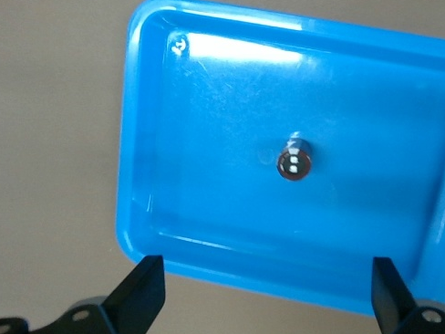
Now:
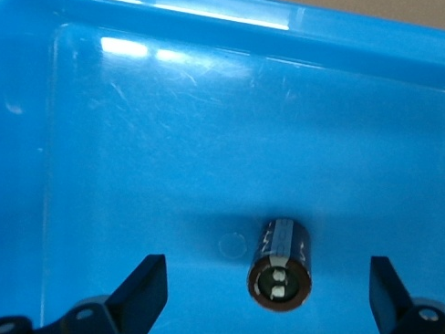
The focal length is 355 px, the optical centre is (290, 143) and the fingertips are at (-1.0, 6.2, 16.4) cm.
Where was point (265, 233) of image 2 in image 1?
[286, 144]
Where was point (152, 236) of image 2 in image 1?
[220, 152]
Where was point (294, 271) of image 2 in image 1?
[301, 157]
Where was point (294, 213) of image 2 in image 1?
[302, 135]
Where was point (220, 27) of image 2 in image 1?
[262, 29]
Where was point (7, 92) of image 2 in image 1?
[142, 71]
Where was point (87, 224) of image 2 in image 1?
[182, 146]
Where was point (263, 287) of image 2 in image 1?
[285, 166]
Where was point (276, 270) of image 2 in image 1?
[292, 157]
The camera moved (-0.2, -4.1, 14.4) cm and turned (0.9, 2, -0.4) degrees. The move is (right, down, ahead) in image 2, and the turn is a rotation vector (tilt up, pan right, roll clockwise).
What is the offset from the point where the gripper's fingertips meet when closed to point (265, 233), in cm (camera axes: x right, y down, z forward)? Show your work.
Match in image 1: (286, 144)
Lens distortion: small
With the camera's turn undone = (286, 144) rotated by (-0.9, -2, 0.4) degrees = (274, 150)
Parallax in y = 150 - 233 = -83 px
Pixels from centre = 150 - 143 = 7 px
Depth = (focal length × move down - pixels from centre × move ahead) / parallax = (355 × (-4.1) - 7 × 14.4) / (-83) = (-1455.5 - 100.8) / (-83) = -1556.3 / (-83) = 18.8 cm
Right of the camera = (x - centre x) × depth / focal length = (265 - 290) × 18.8 / 355 = -1.3 cm
Down from the camera = (y - centre y) × depth / focal length = (233 - 143) × 18.8 / 355 = 4.8 cm
Offset = (right, down, depth) - fingertips = (-1.3, 4.8, 18.8) - (-1.0, 6.2, 16.4) = (-0.3, -1.4, 2.4) cm
Between the fingers? no
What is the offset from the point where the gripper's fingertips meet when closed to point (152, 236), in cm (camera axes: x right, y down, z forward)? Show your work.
Match in image 1: (220, 152)
Lens distortion: small
With the camera's turn undone = (220, 152) rotated by (-0.9, -2, 0.4) degrees = (207, 157)
Parallax in y = 157 - 236 = -79 px
Pixels from centre = 157 - 143 = 14 px
Depth = (focal length × move down - pixels from centre × move ahead) / parallax = (355 × (-4.1) - 14 × 14.4) / (-79) = (-1455.5 - 201.6) / (-79) = -1657.1 / (-79) = 21.0 cm
Right of the camera = (x - centre x) × depth / focal length = (152 - 290) × 21.0 / 355 = -8.2 cm
Down from the camera = (y - centre y) × depth / focal length = (236 - 143) × 21.0 / 355 = 5.5 cm
Offset = (right, down, depth) - fingertips = (-8.2, 5.5, 21.0) - (-1.0, 6.2, 16.4) = (-7.2, -0.7, 4.6) cm
Between the fingers? no
